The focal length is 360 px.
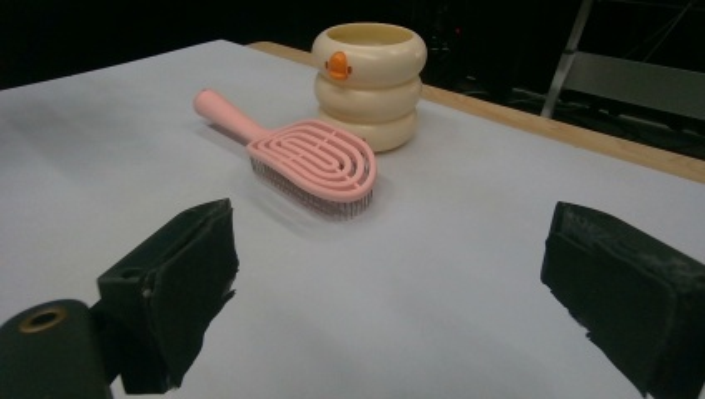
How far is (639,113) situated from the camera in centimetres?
175.2

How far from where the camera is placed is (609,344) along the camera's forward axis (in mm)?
70

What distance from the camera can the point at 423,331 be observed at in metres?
0.202

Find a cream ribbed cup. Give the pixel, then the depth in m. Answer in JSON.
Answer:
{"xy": [366, 80], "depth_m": 0.298}

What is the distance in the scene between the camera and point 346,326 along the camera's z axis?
0.204 meters

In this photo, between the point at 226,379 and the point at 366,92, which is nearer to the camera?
the point at 226,379

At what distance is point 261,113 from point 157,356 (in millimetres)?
381

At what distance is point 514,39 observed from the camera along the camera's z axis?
5.129ft

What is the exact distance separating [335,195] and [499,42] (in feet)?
5.702

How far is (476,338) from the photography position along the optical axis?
0.199m

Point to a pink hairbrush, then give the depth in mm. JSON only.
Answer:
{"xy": [305, 153], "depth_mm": 289}

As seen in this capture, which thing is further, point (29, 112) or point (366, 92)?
point (29, 112)

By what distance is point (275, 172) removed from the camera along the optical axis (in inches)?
11.71

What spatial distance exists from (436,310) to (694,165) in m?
0.335

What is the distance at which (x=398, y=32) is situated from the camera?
0.337 metres

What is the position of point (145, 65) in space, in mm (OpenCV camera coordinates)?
(-312, -202, 542)

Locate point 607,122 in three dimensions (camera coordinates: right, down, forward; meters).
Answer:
(1.277, -0.384, 1.789)

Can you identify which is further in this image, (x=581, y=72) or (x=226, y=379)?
(x=581, y=72)

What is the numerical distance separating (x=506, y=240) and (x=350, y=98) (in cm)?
16.9
